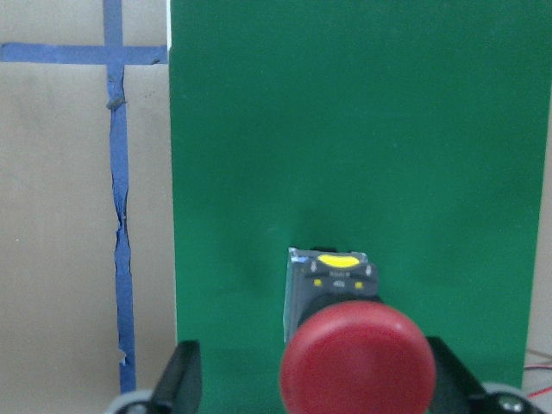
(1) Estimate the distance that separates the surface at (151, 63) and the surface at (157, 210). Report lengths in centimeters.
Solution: 8.3 cm
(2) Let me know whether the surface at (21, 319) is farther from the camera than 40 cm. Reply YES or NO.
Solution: NO
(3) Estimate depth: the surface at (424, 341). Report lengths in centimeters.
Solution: 12.2 cm
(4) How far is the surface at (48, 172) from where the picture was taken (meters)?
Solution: 0.231 m
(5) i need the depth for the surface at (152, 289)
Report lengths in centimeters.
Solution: 24.1 cm
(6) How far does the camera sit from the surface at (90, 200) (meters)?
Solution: 0.233 m
